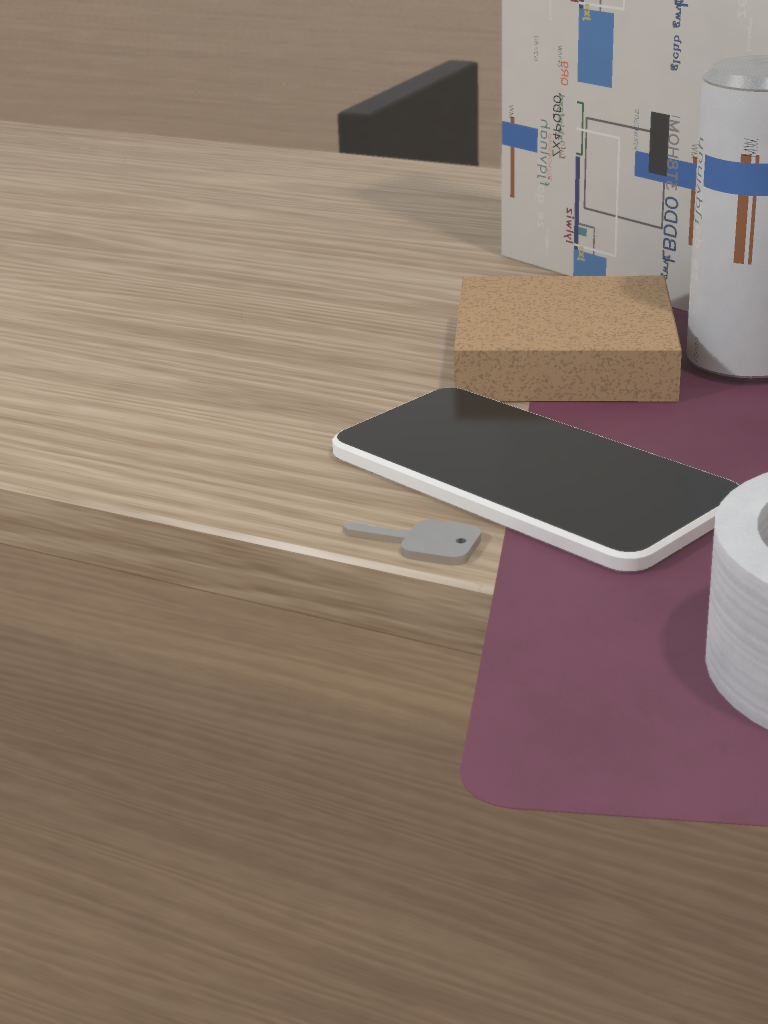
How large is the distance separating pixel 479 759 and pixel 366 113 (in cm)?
229.2

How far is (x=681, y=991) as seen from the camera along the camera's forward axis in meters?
1.240

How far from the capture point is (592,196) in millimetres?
814

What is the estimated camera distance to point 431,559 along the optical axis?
0.573 metres

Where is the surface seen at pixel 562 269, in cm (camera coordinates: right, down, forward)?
(9.5, -12.9, 84.8)

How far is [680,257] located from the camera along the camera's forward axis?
0.783 metres

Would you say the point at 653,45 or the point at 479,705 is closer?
the point at 479,705

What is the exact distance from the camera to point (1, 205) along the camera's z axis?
3.297 feet

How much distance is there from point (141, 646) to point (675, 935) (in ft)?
2.243

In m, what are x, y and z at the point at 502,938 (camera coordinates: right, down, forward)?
(0.096, 0.347, 1.299)

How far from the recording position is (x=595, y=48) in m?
0.781

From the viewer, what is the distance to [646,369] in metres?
0.687

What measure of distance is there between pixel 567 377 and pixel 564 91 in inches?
7.56

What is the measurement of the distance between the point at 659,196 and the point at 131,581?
3.850 ft

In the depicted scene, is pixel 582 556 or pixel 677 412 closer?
pixel 582 556

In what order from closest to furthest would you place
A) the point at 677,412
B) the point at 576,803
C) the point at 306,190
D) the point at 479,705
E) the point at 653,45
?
the point at 576,803
the point at 479,705
the point at 677,412
the point at 653,45
the point at 306,190

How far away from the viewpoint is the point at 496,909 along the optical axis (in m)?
1.330
